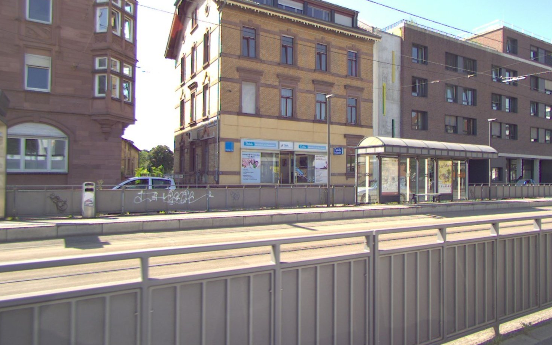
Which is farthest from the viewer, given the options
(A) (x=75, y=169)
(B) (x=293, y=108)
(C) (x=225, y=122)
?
(B) (x=293, y=108)

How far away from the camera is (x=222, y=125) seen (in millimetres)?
24069

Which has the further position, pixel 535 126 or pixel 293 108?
pixel 535 126

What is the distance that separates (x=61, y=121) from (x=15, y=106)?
206cm

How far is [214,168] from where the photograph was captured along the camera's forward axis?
24.0m

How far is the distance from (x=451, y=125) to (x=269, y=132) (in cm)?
2049

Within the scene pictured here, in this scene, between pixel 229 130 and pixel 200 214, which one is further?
pixel 229 130

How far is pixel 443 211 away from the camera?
15646 millimetres

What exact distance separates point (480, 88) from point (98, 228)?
3910 centimetres

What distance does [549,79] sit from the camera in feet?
148

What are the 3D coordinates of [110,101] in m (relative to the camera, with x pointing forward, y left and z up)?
(20.31, 9.02, 3.70)

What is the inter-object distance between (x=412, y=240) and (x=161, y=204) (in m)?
8.24

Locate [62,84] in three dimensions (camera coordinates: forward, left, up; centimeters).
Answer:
(1966, 1120, 444)

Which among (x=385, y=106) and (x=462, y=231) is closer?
(x=462, y=231)

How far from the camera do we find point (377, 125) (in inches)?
1215

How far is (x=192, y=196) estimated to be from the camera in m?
13.3

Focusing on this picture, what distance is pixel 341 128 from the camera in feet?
94.7

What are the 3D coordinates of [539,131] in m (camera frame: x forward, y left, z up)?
(43.31, -31.65, 4.67)

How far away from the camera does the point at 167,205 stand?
12.9 m

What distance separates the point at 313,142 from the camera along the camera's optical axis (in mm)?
27543

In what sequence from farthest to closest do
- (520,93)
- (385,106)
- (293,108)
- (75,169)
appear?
(520,93), (385,106), (293,108), (75,169)

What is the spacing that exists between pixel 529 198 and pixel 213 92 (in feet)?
65.5

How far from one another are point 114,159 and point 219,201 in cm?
1015
